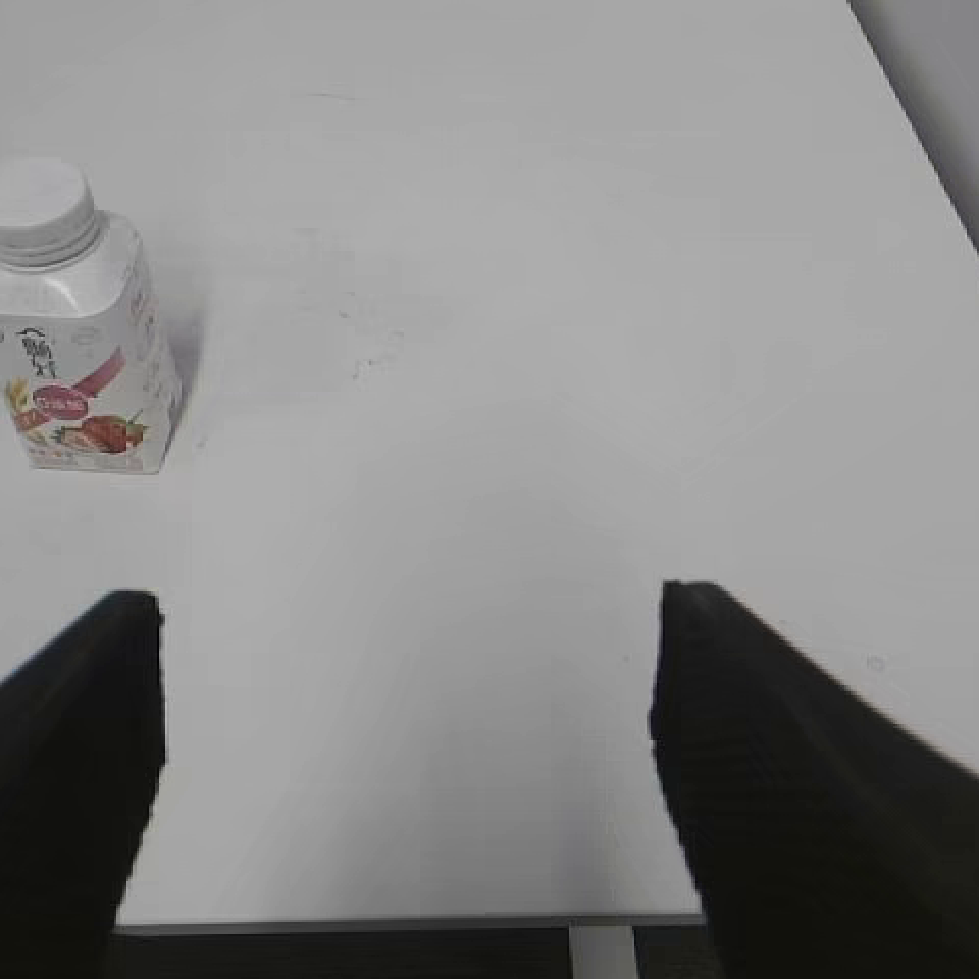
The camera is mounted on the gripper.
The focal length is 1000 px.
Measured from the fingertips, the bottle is twenty-eight centimetres away.
